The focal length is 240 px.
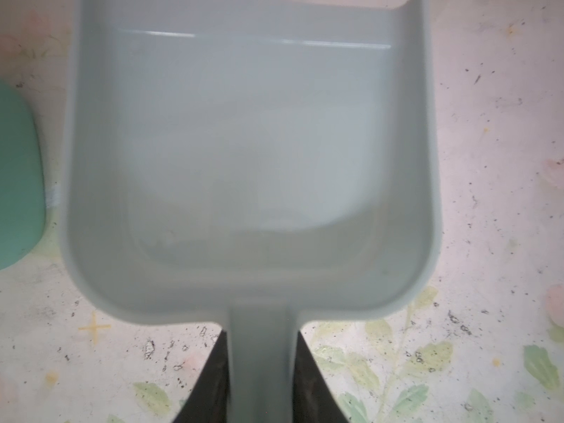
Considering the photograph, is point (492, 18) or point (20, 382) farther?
point (492, 18)

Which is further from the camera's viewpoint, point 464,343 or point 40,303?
point 464,343

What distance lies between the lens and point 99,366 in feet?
0.76

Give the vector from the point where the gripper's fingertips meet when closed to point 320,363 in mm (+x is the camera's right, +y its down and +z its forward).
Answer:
(47, 97, 157)

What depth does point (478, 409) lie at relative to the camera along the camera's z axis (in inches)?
10.60

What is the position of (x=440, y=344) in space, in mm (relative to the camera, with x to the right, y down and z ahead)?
(161, 127, 264)

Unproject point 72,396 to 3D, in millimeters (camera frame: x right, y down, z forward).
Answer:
(-214, 177, 228)

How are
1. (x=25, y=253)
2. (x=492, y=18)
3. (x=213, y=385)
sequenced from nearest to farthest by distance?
(x=213, y=385) < (x=25, y=253) < (x=492, y=18)

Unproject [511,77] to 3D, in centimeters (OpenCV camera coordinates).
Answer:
(23.8, -13.1, 26.8)

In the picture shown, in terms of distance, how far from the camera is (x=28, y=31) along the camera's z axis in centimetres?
21.8

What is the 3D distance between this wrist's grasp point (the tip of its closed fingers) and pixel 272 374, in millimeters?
19

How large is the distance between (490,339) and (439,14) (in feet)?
1.05

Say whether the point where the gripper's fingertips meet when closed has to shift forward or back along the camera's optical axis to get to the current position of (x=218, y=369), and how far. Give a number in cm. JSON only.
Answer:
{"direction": "back", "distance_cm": 2.0}

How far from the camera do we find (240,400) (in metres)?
0.07

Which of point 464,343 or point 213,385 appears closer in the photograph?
point 213,385

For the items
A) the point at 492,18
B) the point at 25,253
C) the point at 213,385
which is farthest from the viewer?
the point at 492,18

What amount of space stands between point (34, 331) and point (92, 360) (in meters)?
0.07

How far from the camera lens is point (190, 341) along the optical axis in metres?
0.24

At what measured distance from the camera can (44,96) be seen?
22.1 cm

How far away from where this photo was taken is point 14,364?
0.729 ft

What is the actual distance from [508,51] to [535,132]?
0.08 metres

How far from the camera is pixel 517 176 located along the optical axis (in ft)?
0.89

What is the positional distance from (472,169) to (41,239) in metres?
0.45

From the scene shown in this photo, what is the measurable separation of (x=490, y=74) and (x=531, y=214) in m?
0.14

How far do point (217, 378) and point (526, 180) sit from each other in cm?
34.6

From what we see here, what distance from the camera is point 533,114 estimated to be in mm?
271

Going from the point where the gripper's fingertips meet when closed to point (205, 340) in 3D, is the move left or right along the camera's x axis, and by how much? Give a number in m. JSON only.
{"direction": "left", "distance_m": 0.070}
